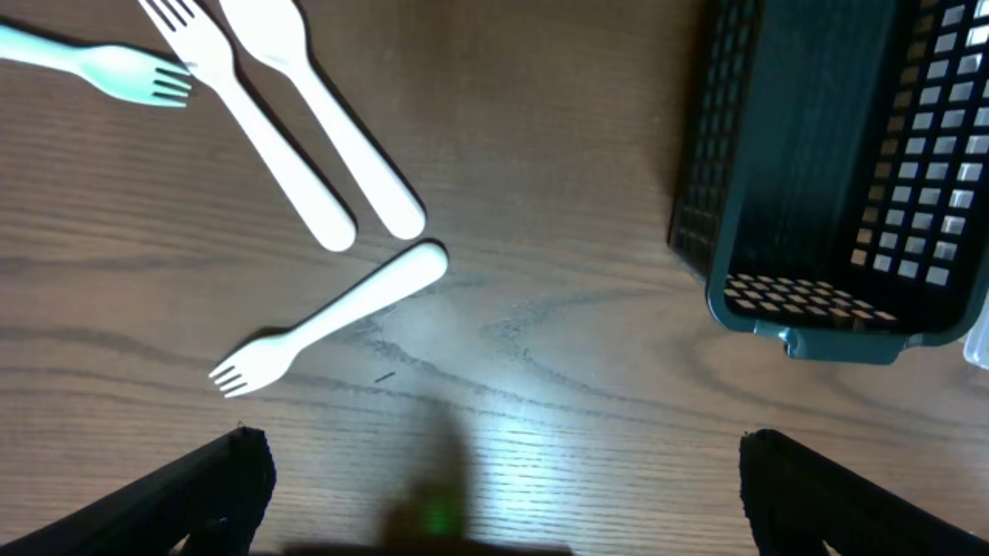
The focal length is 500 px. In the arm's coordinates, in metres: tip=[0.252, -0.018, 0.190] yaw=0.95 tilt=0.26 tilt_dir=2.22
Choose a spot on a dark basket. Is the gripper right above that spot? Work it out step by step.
Dark basket: pixel (833, 169)
Where the gripper would land: (469, 264)
Gap right in the image: about 0.211 m
Gap up in the image: about 0.057 m
Image right, in the arm's axes = (cos(yaw), sin(yaw)) = (cos(0.95), sin(0.95)) = (0.582, 0.813)
Image up, in the arm's axes = (-sin(yaw), cos(yaw)) = (-0.813, 0.582)
Move = gap right * image right + gap up * image up = 0.211 * (0.582, 0.813) + 0.057 * (-0.813, 0.582) = (0.076, 0.205) m
New position = tip + move = (0.252, -0.018) + (0.076, 0.205) = (0.328, 0.187) m
Distance to move = sqrt(0.076^2 + 0.205^2) = 0.219 m
Lined up (within 0.02 m)? 0.219 >= 0.02, so no
